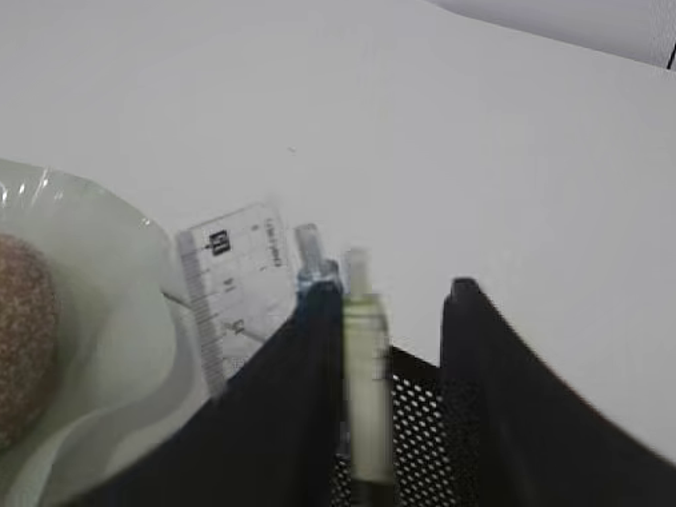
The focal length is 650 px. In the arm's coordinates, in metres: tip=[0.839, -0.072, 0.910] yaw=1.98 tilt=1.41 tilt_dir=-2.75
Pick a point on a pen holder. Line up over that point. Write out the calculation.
Pen holder: at (428, 415)
Going straight down, the gripper lands: below the image
Offset right in the image ≈ 0.018 m
Offset up in the image ≈ 0.017 m
Image right, in the arm's axes = (cos(yaw), sin(yaw)) = (cos(1.98), sin(1.98)) = (-0.398, 0.917)
Image up, in the arm's axes = (-sin(yaw), cos(yaw)) = (-0.917, -0.398)
Move = offset right × image right + offset up × image up = 0.018 × (-0.398, 0.917) + 0.017 × (-0.917, -0.398) = (-0.023, 0.010) m
New position = tip + move = (0.839, -0.072) + (-0.023, 0.010) = (0.816, -0.062) m
Length of the move = √((-0.023)² + 0.010²) = 0.025 m
Lined up before the move (within 0.02 m)? 0.025 ≥ 0.02, so no
